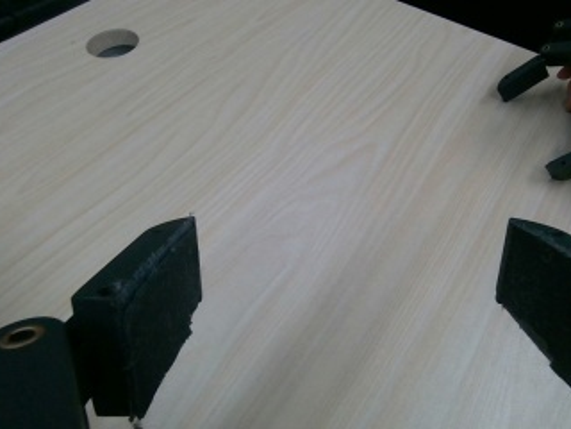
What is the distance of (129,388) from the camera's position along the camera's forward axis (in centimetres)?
6.9

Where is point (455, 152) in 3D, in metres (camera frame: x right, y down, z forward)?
(0.139, -0.050, 0.306)

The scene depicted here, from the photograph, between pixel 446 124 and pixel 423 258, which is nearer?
pixel 423 258

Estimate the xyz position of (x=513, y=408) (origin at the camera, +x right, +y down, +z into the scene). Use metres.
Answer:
(0.125, 0.107, 0.202)

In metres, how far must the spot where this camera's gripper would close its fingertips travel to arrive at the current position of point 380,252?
0.154

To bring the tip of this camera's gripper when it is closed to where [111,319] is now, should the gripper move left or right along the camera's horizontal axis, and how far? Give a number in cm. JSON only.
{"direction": "left", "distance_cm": 4.7}

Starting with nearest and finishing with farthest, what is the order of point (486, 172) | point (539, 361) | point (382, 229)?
point (539, 361), point (382, 229), point (486, 172)

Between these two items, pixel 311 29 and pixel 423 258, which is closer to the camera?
pixel 423 258

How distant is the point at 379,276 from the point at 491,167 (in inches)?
5.45

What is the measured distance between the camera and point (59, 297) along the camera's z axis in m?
0.248

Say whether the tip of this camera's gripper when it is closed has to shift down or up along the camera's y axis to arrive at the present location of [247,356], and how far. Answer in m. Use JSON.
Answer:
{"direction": "down", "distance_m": 0.074}

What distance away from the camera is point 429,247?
25.8cm

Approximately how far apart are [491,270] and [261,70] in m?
0.266

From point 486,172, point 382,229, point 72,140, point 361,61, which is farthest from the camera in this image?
point 361,61

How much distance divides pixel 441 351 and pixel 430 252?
65mm

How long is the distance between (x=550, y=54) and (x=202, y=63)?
0.310 m

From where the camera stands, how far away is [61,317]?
0.792ft

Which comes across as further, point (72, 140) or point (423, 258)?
point (72, 140)

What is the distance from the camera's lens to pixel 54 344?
62 millimetres

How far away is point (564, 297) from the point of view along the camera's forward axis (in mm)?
72

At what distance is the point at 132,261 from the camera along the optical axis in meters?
0.076

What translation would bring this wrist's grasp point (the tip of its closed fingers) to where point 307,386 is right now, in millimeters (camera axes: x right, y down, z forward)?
(-6, 88, 102)

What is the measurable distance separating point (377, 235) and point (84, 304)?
0.222 metres

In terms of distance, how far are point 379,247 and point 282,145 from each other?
11.5 centimetres

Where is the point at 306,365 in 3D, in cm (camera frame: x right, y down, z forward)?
(1.2, 8.6, 22.0)

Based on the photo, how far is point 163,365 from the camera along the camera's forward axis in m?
0.079

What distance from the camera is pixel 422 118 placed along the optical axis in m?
0.329
